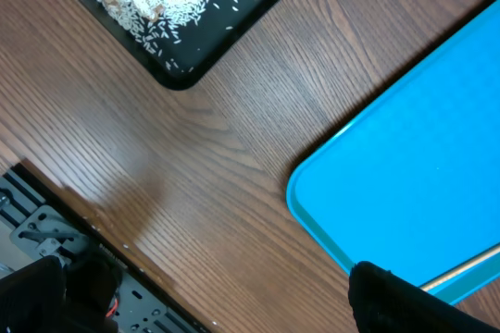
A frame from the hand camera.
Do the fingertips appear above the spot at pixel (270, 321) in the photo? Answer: Yes.
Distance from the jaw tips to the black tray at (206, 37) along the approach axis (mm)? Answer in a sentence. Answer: Along where the gripper points, the separation between its tips and the black tray at (206, 37) is 257 millimeters.
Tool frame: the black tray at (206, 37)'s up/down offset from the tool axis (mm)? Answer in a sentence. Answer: In the wrist view, the vertical jog that puts the tool tip in line with the black tray at (206, 37) is 57 millimeters up.
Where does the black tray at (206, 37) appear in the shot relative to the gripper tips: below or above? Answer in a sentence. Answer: The black tray at (206, 37) appears above the gripper tips in the shot.
